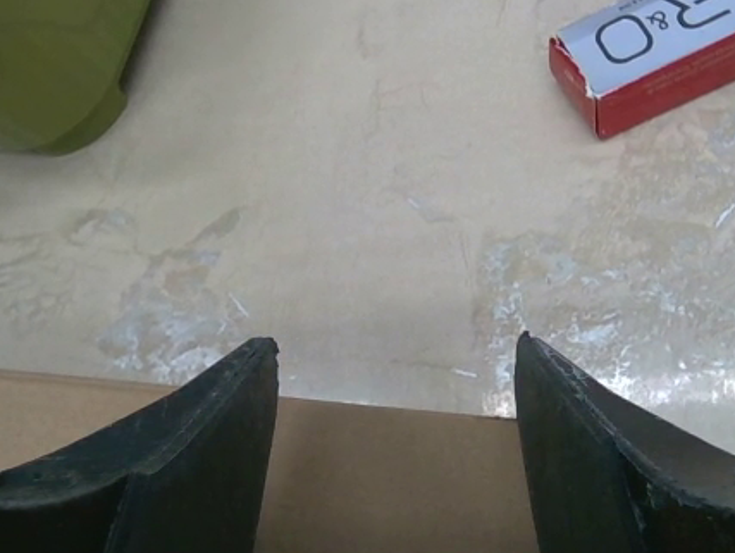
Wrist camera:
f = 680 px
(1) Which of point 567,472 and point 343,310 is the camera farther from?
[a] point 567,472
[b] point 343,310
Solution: [b]
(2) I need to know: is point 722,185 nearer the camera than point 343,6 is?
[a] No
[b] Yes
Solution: [b]
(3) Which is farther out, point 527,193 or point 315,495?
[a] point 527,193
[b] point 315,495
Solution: [a]
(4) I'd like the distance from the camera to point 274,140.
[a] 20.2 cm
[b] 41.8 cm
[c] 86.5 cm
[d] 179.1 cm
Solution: [b]
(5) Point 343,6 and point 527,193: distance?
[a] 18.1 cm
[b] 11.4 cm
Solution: [a]
